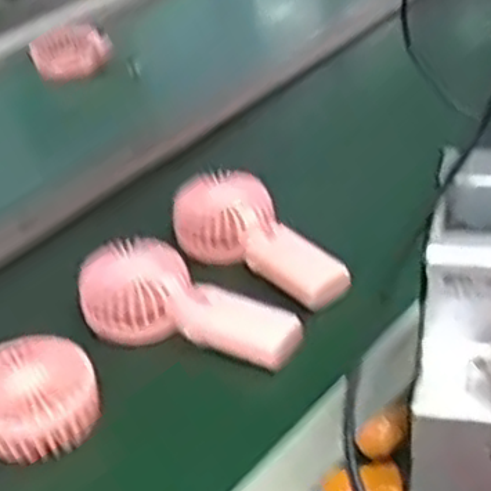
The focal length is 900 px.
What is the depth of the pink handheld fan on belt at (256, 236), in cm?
76.6
